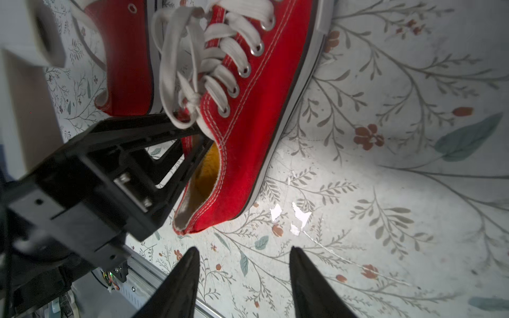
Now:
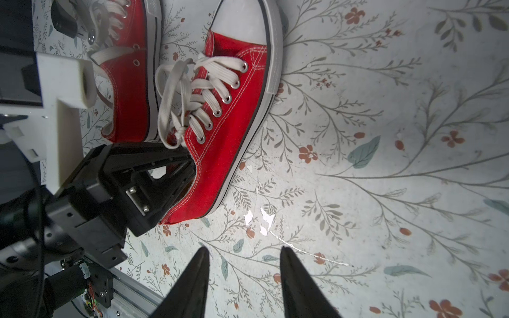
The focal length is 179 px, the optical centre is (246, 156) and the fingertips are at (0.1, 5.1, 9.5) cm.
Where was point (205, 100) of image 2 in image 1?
[226, 53]
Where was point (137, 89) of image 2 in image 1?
[135, 44]
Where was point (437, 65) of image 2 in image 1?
out of view
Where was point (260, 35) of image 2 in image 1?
out of view
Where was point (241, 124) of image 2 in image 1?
[279, 87]
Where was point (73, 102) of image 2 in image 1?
[28, 55]
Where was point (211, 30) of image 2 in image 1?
out of view
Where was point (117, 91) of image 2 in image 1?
[108, 47]
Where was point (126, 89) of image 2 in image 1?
[120, 44]
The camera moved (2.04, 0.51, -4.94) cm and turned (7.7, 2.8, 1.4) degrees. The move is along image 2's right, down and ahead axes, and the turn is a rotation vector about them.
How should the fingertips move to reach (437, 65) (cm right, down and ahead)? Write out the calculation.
Same point in image 1: out of view, so can't triangulate
Depth by eye ≈ 14.2 cm
Right of the camera ≈ 15.3 cm
Down from the camera ≈ -6.8 cm
From the fingertips = (right, down, depth) − fingertips = (15.3, -6.8, 14.2) − (0.1, 5.1, 9.5) = (15.2, -11.9, 4.7) cm
Between the fingers? no
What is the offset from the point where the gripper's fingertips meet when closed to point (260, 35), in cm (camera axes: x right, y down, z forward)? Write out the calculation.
Same point in image 1: out of view, so can't triangulate
Depth by eye ≈ 16.7 cm
Right of the camera ≈ 1.3 cm
Down from the camera ≈ -10.6 cm
From the fingertips = (right, down, depth) − fingertips = (1.3, -10.6, 16.7) − (0.1, 5.1, 9.5) = (1.2, -15.7, 7.2) cm
Between the fingers? no
